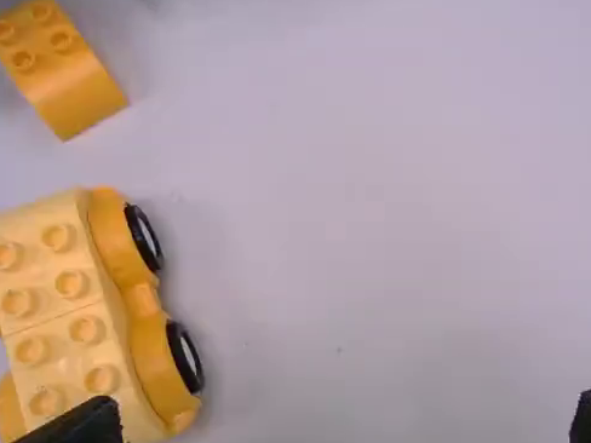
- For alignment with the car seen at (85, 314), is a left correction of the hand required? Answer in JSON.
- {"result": true}
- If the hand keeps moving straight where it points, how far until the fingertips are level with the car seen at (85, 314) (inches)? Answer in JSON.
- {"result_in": 2.1}
